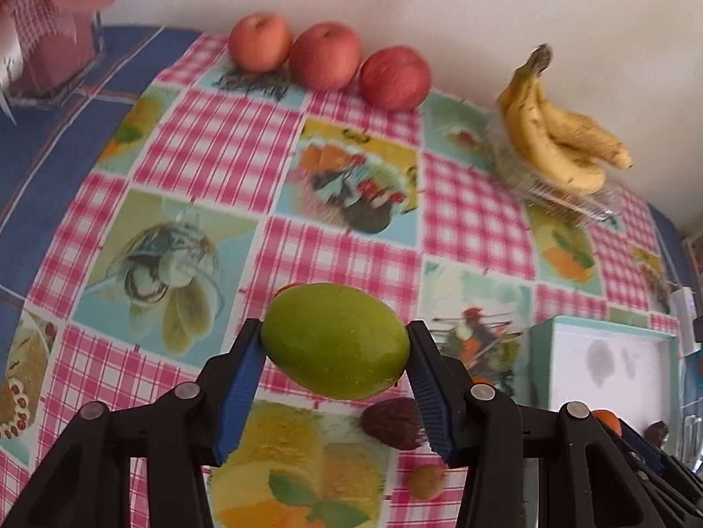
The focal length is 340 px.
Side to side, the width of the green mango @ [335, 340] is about 4.6 centimetres.
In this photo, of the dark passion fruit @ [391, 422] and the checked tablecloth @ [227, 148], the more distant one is the checked tablecloth.
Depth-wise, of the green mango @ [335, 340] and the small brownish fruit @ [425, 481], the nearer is the green mango.
